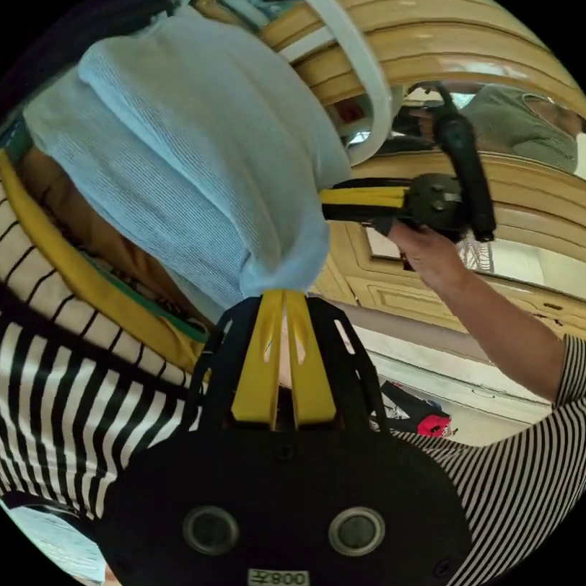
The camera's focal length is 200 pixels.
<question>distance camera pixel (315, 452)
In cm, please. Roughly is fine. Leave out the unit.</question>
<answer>5</answer>
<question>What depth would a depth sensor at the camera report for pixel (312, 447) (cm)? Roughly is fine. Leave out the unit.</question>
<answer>5</answer>
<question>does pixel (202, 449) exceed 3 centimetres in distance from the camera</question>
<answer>Yep.</answer>
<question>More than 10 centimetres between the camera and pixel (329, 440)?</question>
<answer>Nope.</answer>
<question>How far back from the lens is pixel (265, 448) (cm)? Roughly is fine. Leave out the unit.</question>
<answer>5</answer>
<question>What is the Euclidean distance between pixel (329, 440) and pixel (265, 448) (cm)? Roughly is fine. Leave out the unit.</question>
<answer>2</answer>
